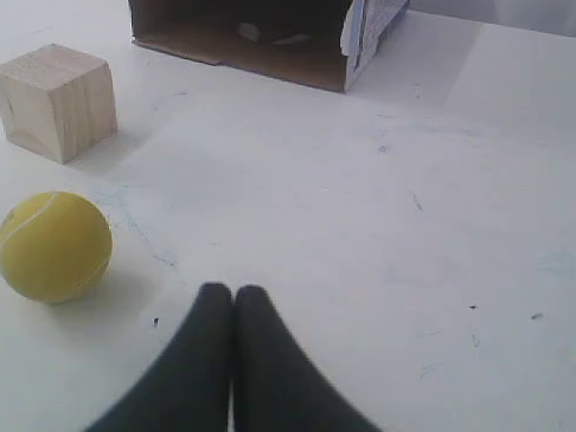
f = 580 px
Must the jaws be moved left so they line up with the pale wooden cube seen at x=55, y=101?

yes

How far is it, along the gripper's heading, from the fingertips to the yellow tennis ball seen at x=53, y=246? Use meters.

~0.169 meters

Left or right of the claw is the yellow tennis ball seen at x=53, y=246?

left

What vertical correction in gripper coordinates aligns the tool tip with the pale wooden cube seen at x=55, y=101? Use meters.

0.028 meters down

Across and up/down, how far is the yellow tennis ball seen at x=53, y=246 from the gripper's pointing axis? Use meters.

0.090 meters left / 0.072 meters down

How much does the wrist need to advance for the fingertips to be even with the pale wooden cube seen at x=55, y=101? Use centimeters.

~30.6 centimeters

